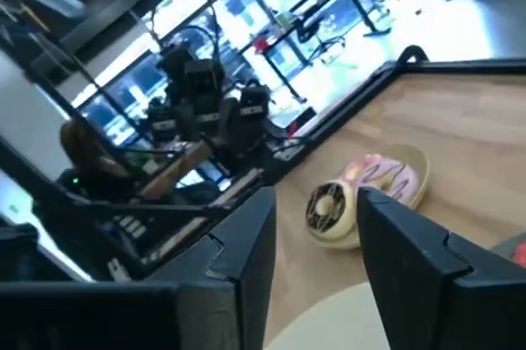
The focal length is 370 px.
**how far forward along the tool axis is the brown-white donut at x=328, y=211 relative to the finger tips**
13.7 inches

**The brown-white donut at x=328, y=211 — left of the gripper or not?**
no

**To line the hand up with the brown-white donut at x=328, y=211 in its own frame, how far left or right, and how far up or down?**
right: 1.7 inches / down: 8.2 inches

